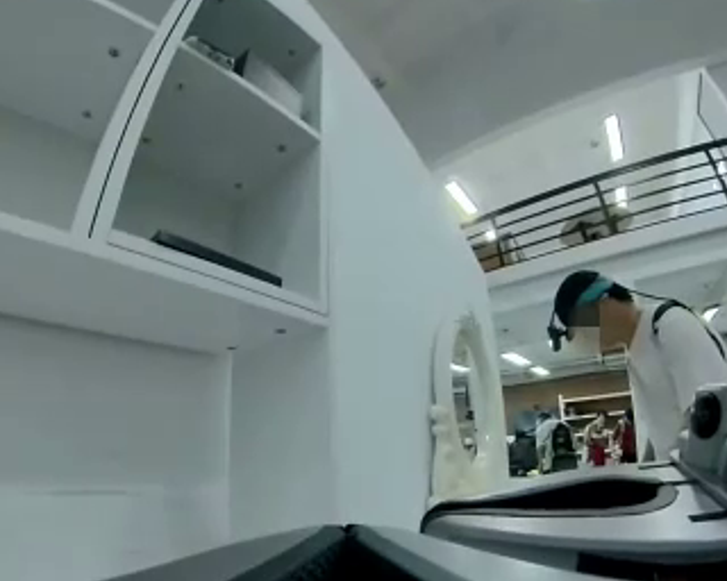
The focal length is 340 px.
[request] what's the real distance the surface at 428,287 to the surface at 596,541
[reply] 1.418m.
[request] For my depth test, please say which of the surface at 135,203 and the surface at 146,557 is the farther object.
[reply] The surface at 135,203.
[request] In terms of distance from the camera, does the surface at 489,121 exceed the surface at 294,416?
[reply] Yep.
